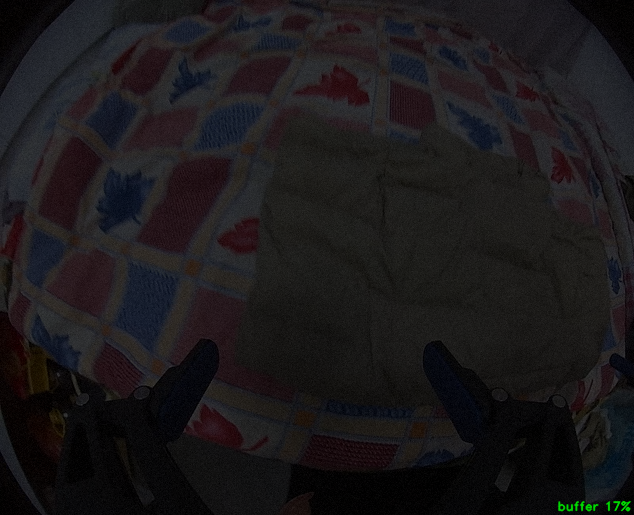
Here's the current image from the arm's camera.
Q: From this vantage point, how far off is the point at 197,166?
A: The z-distance from the camera to the point at 197,166 is 29.4cm.
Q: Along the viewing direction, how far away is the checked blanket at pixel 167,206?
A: In camera coordinates, the checked blanket at pixel 167,206 has a depth of 28.2cm.
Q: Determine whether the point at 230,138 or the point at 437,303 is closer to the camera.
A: Comparing the point at 230,138 and the point at 437,303, the smaller distance from the camera belongs to the point at 437,303.
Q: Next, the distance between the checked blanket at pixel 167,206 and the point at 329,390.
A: The checked blanket at pixel 167,206 and the point at 329,390 are 30.5cm apart.
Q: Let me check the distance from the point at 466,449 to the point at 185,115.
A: The distance from the point at 466,449 to the point at 185,115 is 65.7cm.
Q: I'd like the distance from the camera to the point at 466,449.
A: Measured from the camera, the point at 466,449 is 19.8cm away.
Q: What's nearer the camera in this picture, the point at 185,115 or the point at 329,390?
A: From the camera's viewpoint, the closer of the point at 185,115 and the point at 329,390 is the point at 329,390.
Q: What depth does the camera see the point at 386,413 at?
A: The distance between the lens and the point at 386,413 is 21.6cm.
